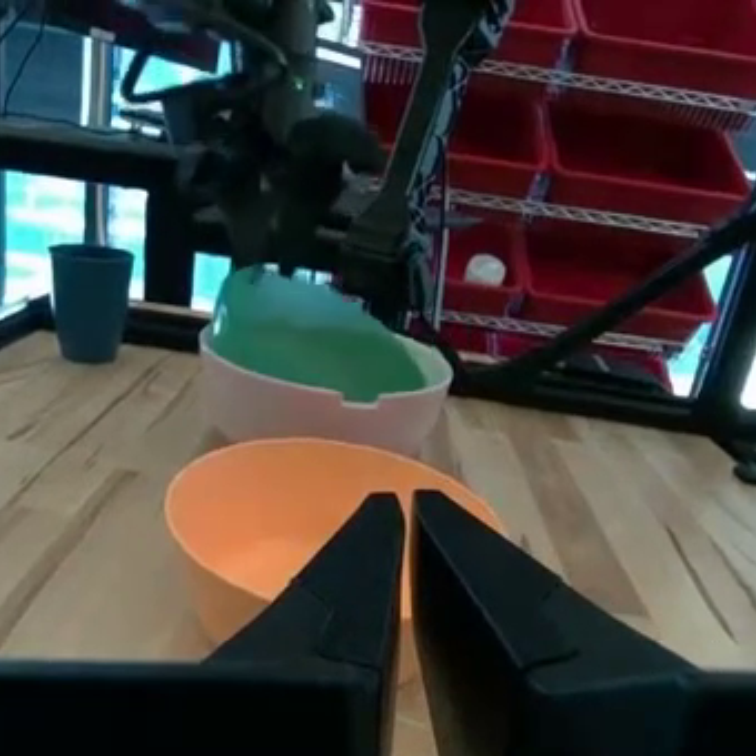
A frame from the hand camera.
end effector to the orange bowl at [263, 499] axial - 277 mm.
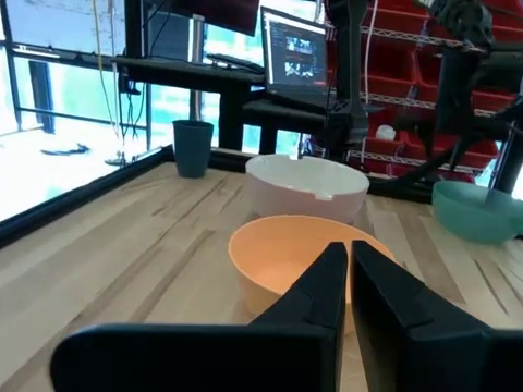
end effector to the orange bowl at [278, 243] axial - 283 mm.
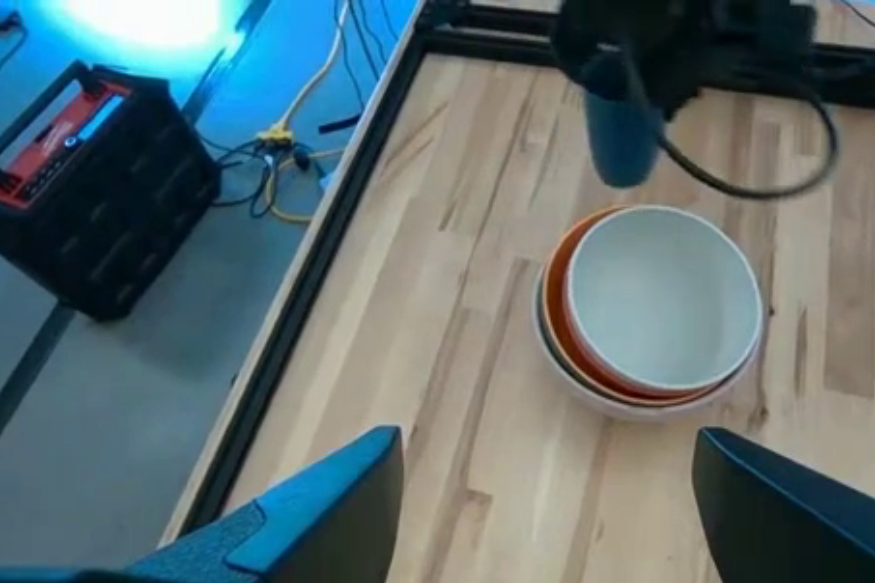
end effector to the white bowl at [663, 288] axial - 399 mm.
